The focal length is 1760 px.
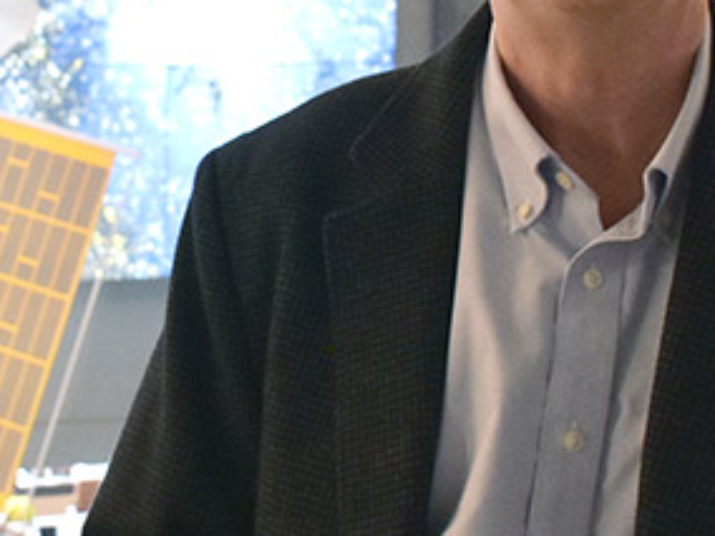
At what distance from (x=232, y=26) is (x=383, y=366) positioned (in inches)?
66.9

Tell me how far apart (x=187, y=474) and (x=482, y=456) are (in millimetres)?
235

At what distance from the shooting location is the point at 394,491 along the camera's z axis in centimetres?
126

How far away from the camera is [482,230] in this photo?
1.31 meters

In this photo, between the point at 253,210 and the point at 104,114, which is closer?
the point at 253,210

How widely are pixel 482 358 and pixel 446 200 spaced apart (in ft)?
0.40

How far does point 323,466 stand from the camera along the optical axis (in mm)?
1304

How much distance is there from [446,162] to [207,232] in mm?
196

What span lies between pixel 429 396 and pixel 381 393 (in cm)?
3

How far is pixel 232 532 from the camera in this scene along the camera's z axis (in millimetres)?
1360

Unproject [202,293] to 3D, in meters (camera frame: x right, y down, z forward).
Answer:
(-0.12, 0.02, 1.36)

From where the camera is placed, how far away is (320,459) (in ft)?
4.28

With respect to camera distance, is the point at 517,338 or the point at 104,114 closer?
the point at 517,338

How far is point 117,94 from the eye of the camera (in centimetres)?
282

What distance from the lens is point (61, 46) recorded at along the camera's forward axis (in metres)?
2.76

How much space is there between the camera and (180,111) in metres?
2.86

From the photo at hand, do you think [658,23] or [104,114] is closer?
[658,23]

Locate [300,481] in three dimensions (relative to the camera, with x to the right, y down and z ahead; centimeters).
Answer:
(-4, 16, 131)

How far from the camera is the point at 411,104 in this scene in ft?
4.53

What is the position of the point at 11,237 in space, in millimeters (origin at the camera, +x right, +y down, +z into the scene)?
(-545, -47, 2745)

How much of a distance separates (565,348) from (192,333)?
0.97ft
